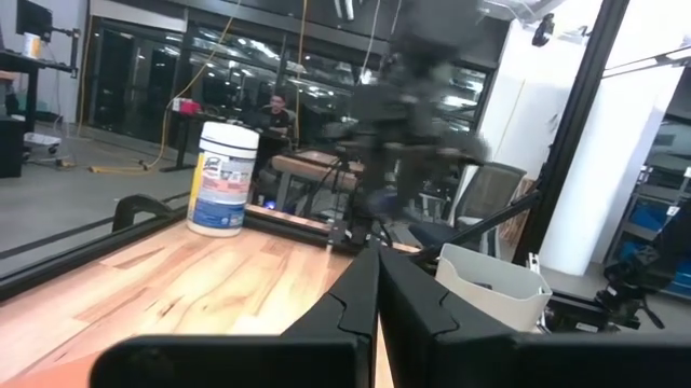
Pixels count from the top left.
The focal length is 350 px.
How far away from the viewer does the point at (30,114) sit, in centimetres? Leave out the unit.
356.7
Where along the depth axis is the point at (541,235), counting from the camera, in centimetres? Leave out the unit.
74.4
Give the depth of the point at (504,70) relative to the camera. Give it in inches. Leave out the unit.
177.3
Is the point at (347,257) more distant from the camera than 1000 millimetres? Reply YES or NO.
NO
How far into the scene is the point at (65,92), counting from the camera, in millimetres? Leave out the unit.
4266
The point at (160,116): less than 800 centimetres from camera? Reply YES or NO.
YES
